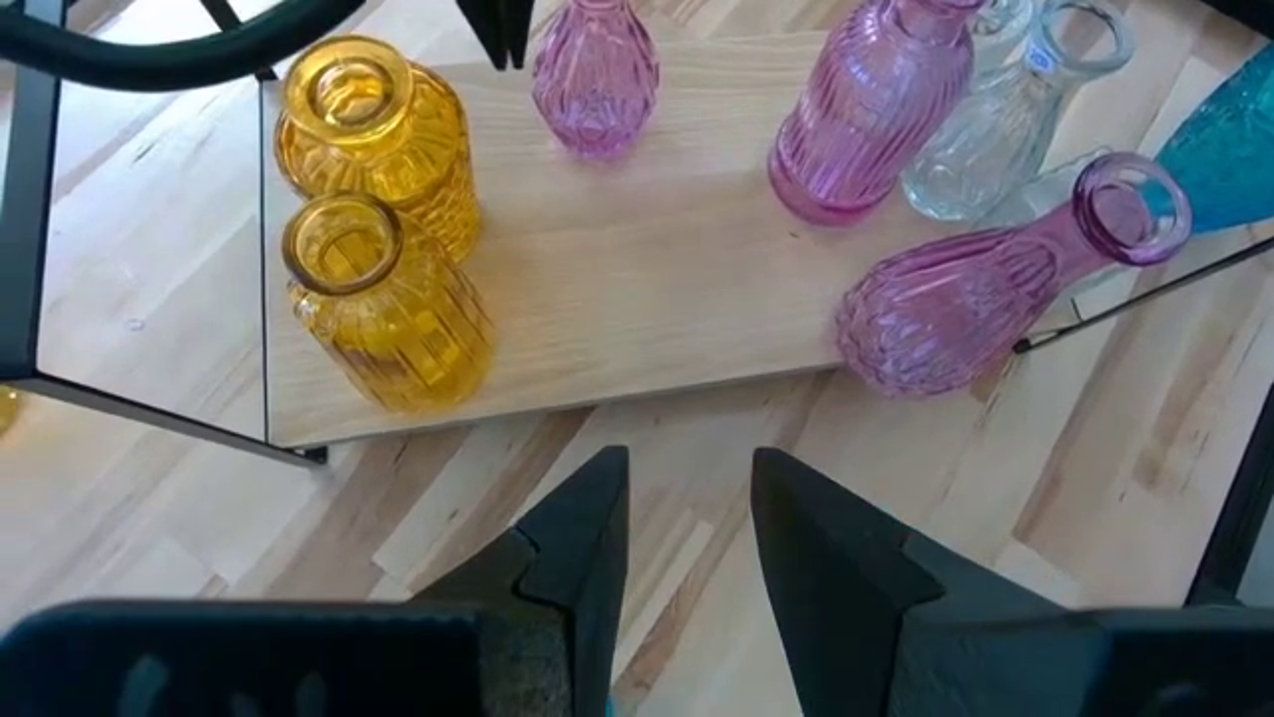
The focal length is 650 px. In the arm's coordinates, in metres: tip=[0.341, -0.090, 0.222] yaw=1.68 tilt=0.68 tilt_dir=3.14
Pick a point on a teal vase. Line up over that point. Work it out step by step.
Teal vase: pixel (1219, 150)
Spot straight below the gripper: (621, 549)
Gap right in the picture ≈ 0.324 m
Gap up in the picture ≈ 0.209 m
Picture right, in the arm's axes = (cos(yaw), sin(yaw)) = (cos(1.68), sin(1.68)) = (-0.109, 0.994)
Picture up, in the arm's axes = (-sin(yaw), cos(yaw)) = (-0.994, -0.109)
Move = gap right × picture right + gap up × picture up = 0.324 × (-0.109, 0.994) + 0.209 × (-0.994, -0.109) = (-0.243, 0.299) m
Goal = tip + move = (0.341, -0.090) + (-0.243, 0.299) = (0.098, 0.209) m
Distance to move = √((-0.243)² + 0.299²) = 0.385 m
Lined up before the move (within 0.02 m)? 0.385 ≥ 0.02, so no
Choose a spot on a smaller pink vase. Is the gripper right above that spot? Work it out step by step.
Smaller pink vase: pixel (594, 86)
Spot straight below the gripper: (621, 549)
Gap right in the picture ≈ -0.020 m
Gap up in the picture ≈ 0.190 m
Picture right, in the arm's axes = (cos(yaw), sin(yaw)) = (cos(1.68), sin(1.68)) = (-0.109, 0.994)
Picture up, in the arm's axes = (-sin(yaw), cos(yaw)) = (-0.994, -0.109)
Move = gap right × picture right + gap up × picture up = -0.020 × (-0.109, 0.994) + 0.190 × (-0.994, -0.109) = (-0.187, -0.041) m
Goal = tip + move = (0.341, -0.090) + (-0.187, -0.041) = (0.154, -0.131) m
Distance to move = √((-0.187)² + (-0.041)²) = 0.191 m
Lined up (within 0.02 m)? 0.191 ≥ 0.02, so no
